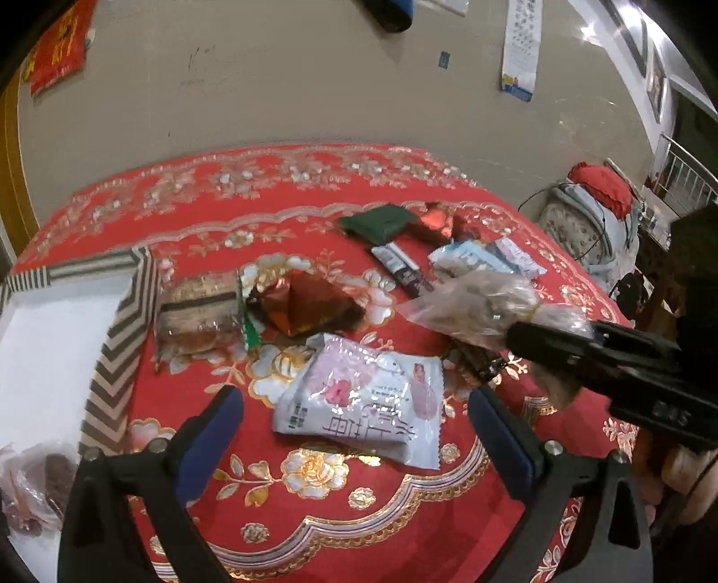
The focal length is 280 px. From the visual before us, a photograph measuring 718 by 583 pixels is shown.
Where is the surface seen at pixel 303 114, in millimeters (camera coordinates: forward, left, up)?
(459, 106, 401)

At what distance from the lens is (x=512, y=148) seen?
0.705 metres

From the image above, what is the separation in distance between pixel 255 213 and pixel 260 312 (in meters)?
0.142

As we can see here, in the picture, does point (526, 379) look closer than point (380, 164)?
Yes

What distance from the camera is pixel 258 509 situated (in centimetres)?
9.3

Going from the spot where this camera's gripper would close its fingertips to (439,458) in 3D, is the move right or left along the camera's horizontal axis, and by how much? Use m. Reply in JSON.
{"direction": "right", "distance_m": 0.044}

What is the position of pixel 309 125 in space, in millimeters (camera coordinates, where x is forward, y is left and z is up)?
(482, 95, 387)

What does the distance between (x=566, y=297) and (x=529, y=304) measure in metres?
0.192

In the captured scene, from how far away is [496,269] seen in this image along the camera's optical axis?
0.206 m

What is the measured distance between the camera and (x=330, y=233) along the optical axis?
0.249 metres

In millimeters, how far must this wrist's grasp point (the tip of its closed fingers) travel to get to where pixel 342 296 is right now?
47

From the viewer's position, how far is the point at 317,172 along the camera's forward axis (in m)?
0.361

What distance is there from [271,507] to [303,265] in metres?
0.168

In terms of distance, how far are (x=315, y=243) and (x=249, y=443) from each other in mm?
172

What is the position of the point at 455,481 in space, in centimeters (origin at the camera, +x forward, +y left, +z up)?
(11.3, -5.1, -8.8)

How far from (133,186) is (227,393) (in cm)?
42.8

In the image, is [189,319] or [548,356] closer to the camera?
[548,356]

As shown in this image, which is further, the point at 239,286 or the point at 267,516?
the point at 239,286

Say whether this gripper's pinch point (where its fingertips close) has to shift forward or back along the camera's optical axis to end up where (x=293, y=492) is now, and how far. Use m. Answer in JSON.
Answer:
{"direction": "back", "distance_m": 0.029}

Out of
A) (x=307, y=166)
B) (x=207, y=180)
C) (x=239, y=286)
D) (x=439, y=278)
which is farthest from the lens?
(x=307, y=166)

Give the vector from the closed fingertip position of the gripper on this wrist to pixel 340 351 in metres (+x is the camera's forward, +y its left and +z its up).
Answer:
(0.006, 0.007, 0.013)

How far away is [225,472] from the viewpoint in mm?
101

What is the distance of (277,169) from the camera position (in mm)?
357

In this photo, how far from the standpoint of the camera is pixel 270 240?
229 mm

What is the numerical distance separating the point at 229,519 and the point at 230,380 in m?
0.075

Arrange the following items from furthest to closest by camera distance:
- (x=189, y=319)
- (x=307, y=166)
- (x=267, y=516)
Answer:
(x=307, y=166) > (x=189, y=319) > (x=267, y=516)

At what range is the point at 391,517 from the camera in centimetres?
9.9
